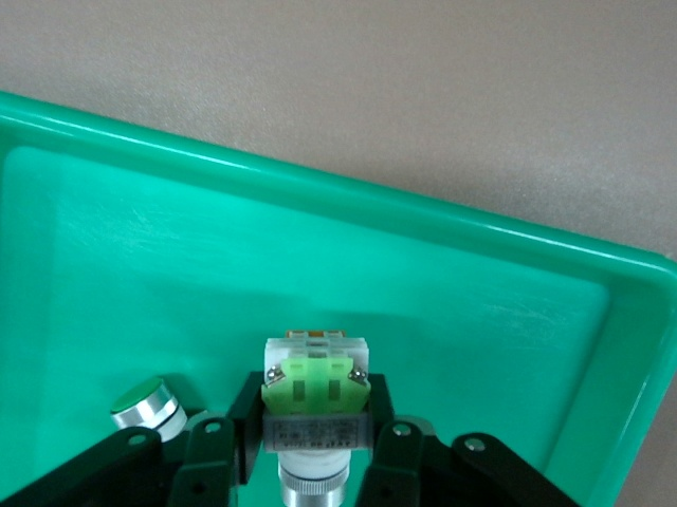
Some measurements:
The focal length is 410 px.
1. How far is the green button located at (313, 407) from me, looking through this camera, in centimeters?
14.3 cm.
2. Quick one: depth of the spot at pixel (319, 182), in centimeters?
16.1 cm.
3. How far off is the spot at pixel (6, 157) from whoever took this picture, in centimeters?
17.9 cm.
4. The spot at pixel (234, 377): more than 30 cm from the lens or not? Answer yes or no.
No.
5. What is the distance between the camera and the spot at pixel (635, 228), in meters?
0.194 m.
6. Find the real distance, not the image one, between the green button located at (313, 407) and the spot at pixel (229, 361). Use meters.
0.078 m.
